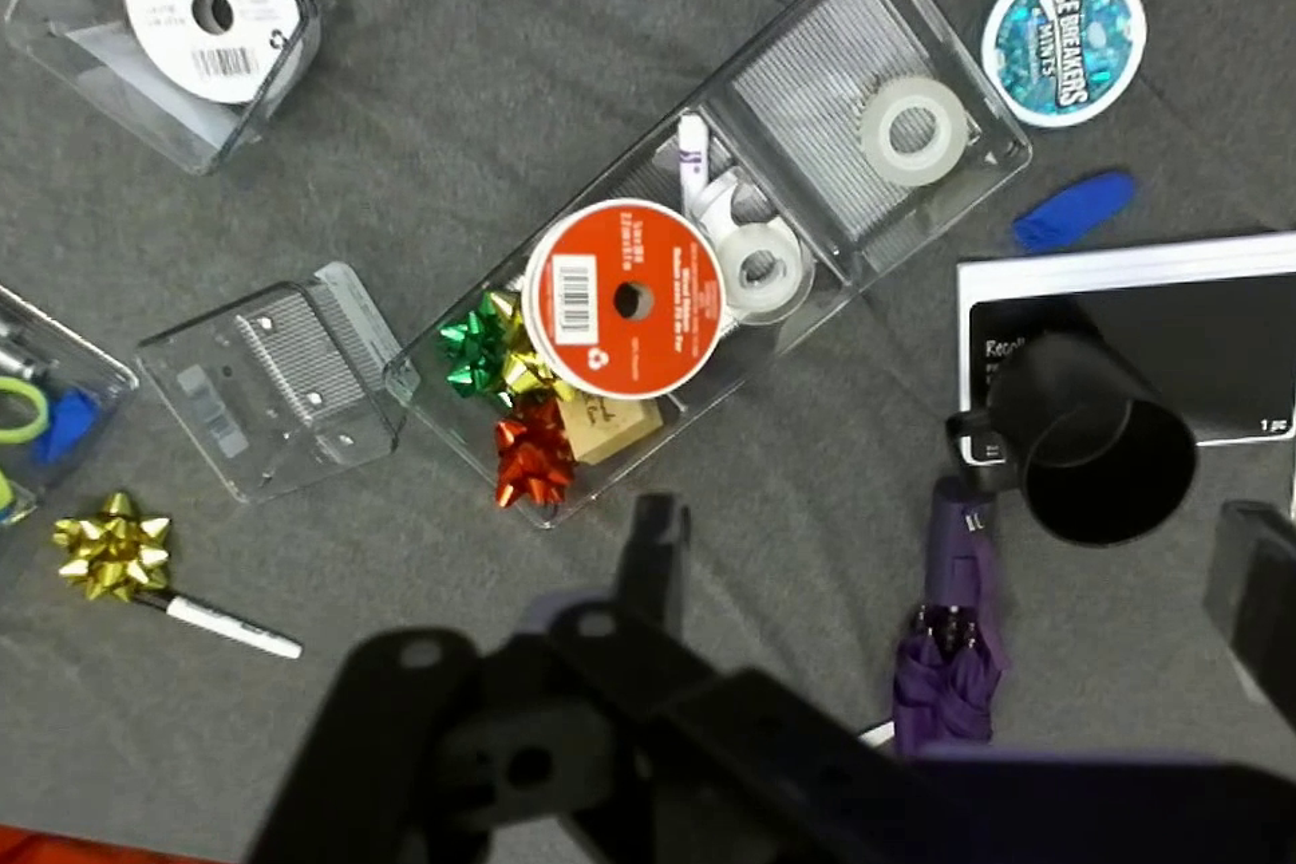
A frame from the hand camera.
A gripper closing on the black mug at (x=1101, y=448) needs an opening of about 3.2 in.
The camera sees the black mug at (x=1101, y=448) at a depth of 20.7 in.
